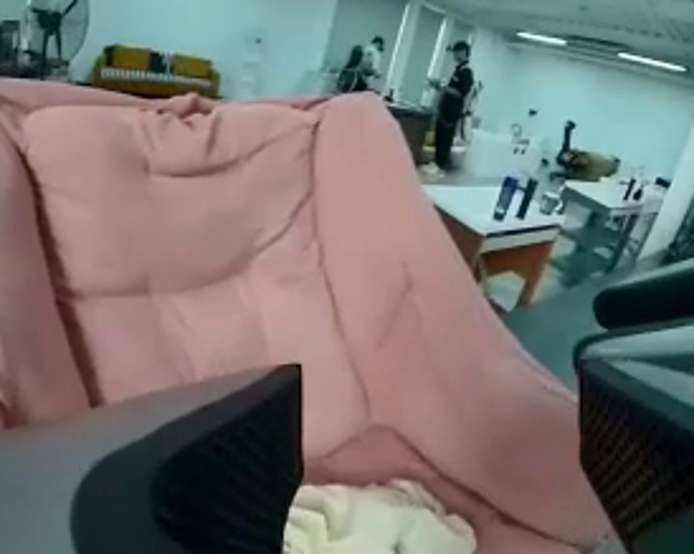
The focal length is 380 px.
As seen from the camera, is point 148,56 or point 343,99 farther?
point 148,56

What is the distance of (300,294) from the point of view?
1.918ft

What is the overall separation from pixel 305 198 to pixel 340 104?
0.551 feet

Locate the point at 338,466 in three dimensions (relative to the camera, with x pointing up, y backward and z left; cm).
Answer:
(-27.8, -56.6, 2.1)

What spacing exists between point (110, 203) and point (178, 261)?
107 millimetres

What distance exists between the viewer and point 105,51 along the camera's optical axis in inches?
173.21

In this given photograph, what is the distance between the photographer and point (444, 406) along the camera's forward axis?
21.20 inches

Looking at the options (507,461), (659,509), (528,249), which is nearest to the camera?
(659,509)

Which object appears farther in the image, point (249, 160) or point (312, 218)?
point (312, 218)

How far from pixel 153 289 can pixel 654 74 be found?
5.987 m

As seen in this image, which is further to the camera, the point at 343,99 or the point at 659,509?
the point at 343,99

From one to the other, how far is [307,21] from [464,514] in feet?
19.923

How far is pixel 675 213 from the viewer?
277.5 cm

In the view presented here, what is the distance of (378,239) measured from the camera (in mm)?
578

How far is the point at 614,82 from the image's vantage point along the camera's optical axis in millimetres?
3992

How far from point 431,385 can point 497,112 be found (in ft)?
18.893

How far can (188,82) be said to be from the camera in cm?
493.4

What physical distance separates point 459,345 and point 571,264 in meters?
2.735

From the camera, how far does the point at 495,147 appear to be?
4479mm

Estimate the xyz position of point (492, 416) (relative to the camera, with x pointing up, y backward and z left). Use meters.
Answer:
(-0.199, -0.503, -0.189)

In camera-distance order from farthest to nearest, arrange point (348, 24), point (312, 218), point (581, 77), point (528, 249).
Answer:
point (348, 24) > point (581, 77) > point (528, 249) > point (312, 218)

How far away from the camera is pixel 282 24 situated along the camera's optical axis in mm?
4876

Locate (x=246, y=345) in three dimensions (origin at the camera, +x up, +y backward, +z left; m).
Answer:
(-0.095, -0.551, 0.138)
